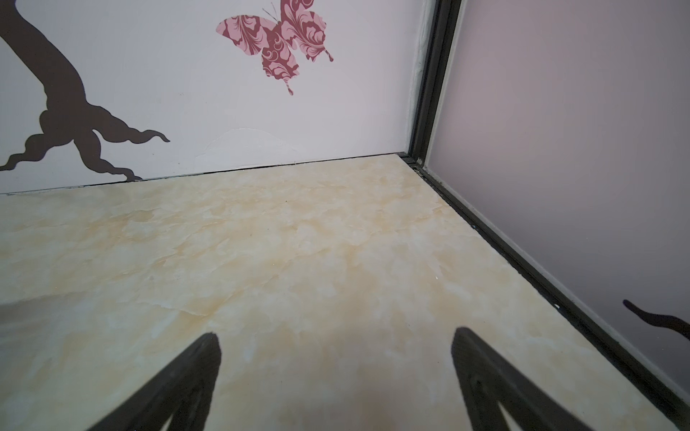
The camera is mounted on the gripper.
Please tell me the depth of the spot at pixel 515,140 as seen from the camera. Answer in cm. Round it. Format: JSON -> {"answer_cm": 33}
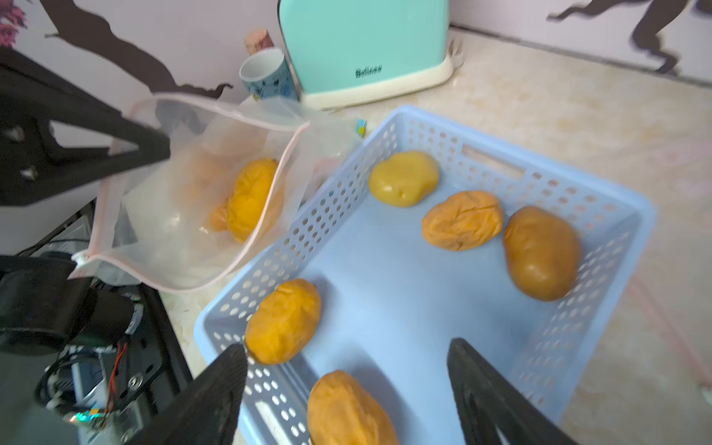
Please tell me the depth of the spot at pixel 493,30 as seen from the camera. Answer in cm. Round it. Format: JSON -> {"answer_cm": 49}
